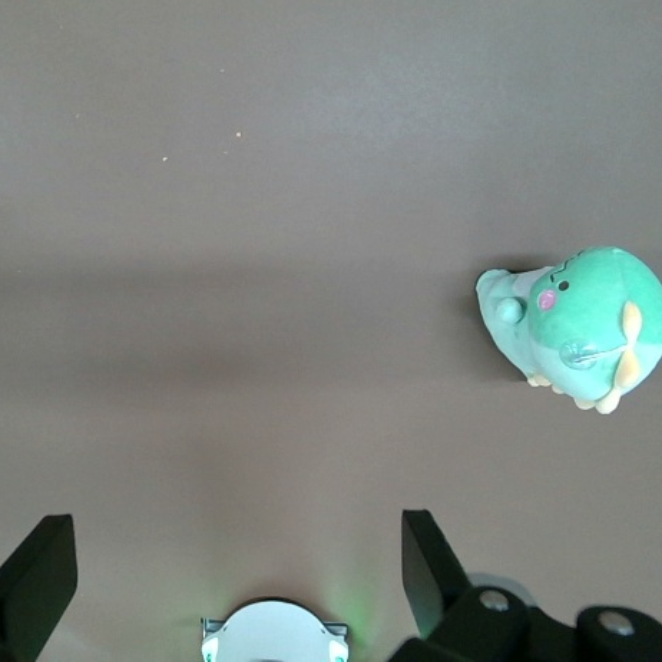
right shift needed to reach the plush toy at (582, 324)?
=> yes
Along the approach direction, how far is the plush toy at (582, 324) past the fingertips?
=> The forward distance from the fingertips along the gripper's pointing direction to the plush toy at (582, 324) is 10.3 inches.
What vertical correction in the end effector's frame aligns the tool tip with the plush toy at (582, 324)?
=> For the arm to point straight at the plush toy at (582, 324), its up/down shift in the tool frame is 1.0 inches up.
